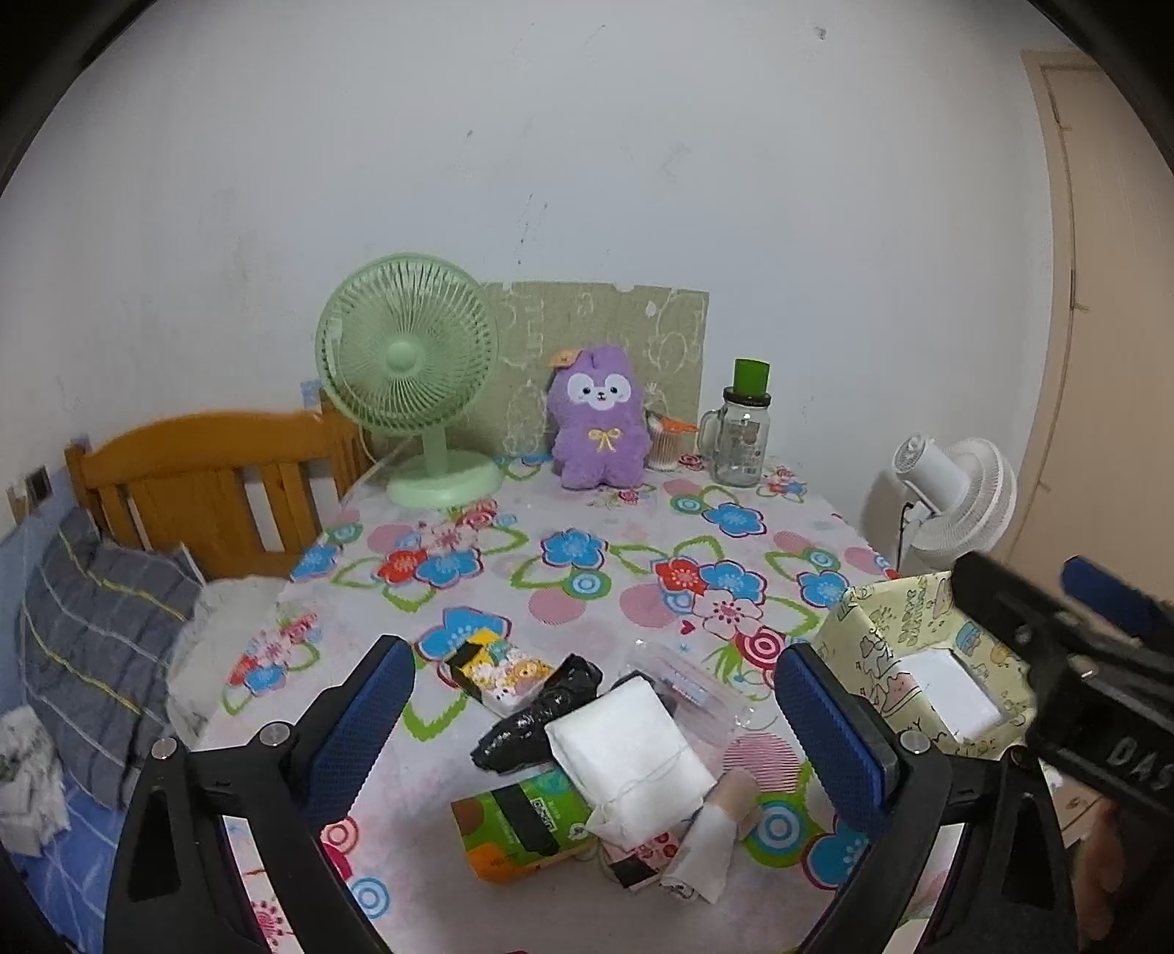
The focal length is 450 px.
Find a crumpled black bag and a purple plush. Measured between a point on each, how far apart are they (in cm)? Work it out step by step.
Crumpled black bag: at (540, 712), depth: about 25.6 cm
Purple plush: at (600, 418), depth: about 61.3 cm
Offset in the image plane: about 25.5 cm
Depth offset = 61.3 - 25.6 = 35.7 cm
Straight-line distance = sqrt(offset in the image plane^2 + depth offset^2) = sqrt(25.5^2 + 35.7^2) = 43.9 cm
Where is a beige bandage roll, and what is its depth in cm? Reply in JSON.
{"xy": [738, 797], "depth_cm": 22.6}
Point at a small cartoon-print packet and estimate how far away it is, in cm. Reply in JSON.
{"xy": [500, 672], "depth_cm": 31.0}
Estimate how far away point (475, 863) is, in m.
0.181
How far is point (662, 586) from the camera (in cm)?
44.3
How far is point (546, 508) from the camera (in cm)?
58.2
